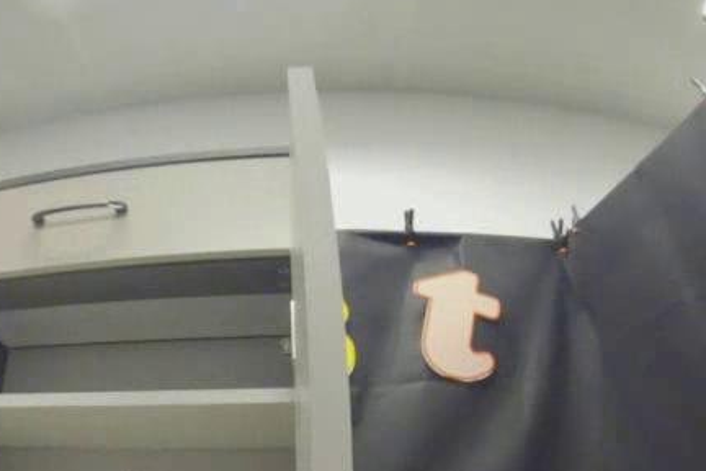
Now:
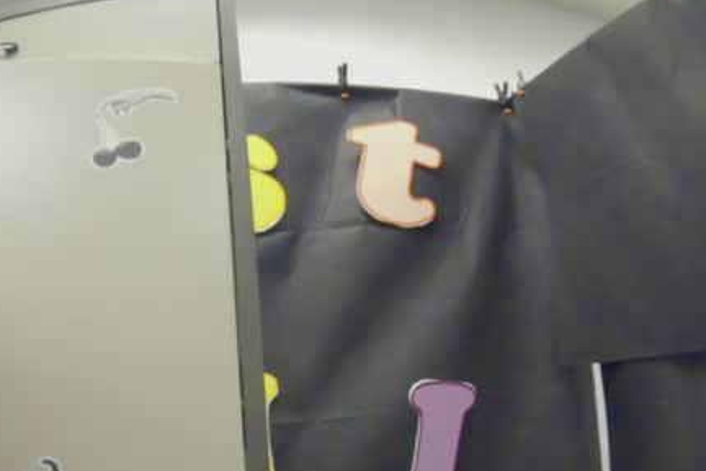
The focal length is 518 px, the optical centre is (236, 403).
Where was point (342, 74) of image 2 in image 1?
[408, 220]
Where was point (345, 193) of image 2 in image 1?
[410, 348]
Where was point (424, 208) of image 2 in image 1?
[483, 361]
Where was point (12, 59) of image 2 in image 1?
[121, 218]
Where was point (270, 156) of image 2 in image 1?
[344, 309]
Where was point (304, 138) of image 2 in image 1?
[373, 289]
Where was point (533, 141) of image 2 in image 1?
[586, 280]
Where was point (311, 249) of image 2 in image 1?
[378, 404]
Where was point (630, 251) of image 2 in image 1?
[673, 394]
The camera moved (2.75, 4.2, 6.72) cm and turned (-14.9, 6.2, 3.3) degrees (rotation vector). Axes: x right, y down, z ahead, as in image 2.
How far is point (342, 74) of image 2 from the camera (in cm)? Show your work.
In image 1: (408, 220)
Lens distortion: too large to triangulate
Depth: about 85.5 cm
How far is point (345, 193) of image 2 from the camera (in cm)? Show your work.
In image 1: (410, 348)
Lens distortion: too large to triangulate
Depth: about 84.8 cm
